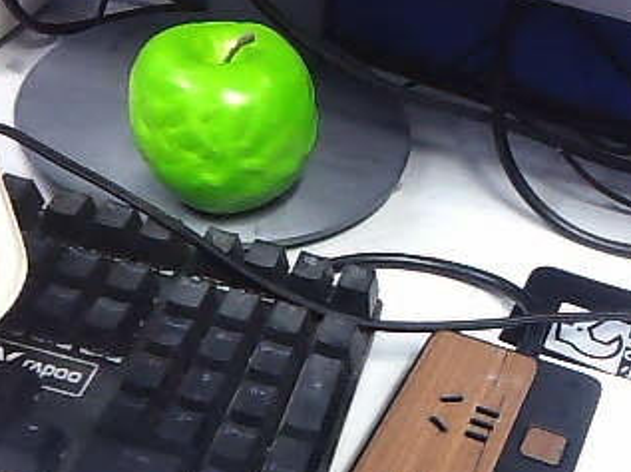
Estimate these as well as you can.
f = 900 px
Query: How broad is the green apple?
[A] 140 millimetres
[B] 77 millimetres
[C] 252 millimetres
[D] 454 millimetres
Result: B
